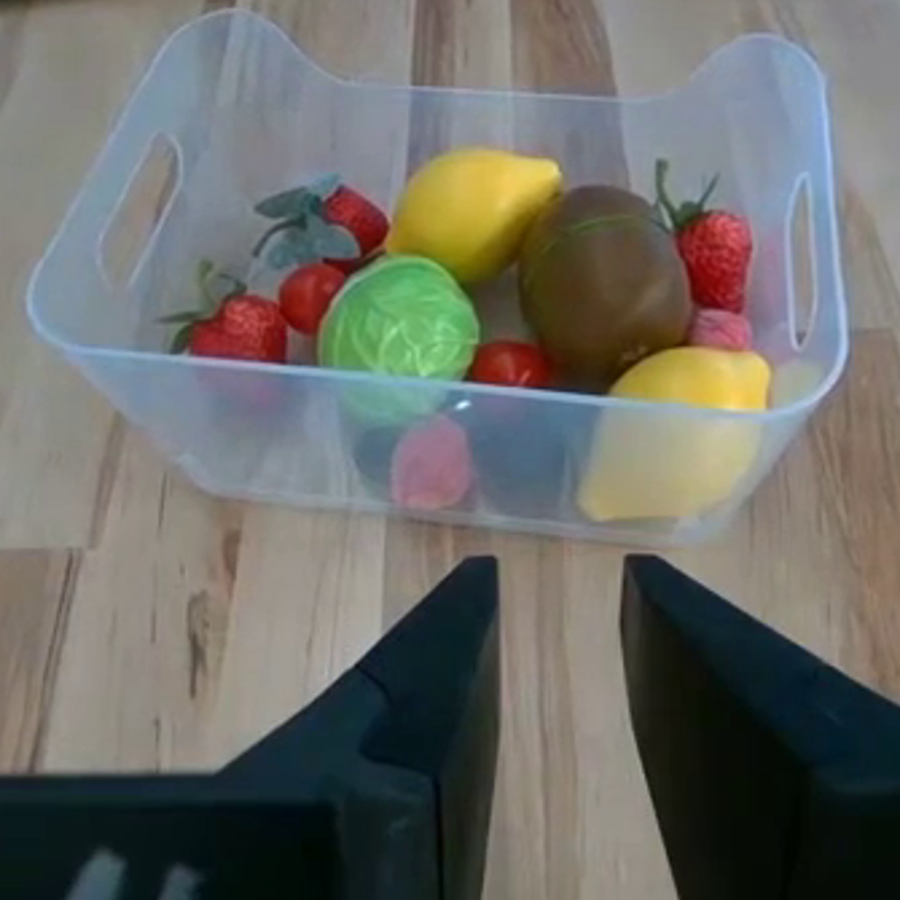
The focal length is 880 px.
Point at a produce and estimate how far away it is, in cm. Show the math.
Position in the image: (476, 194)
Edge pixels: (410, 181), (524, 229)
Apparent size = sqrt((524 - 410)**2 + (229 - 181)**2) = 124 px
Actual size ~ 4.2 cm
Depth = focal length * actual size / apparent size = 880 * 4.2 / 124 = 29.8 cm
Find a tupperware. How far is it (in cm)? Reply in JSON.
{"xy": [253, 122], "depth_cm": 31.7}
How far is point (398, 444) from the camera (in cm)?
23.0
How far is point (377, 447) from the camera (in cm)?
23.3
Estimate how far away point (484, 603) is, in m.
0.092
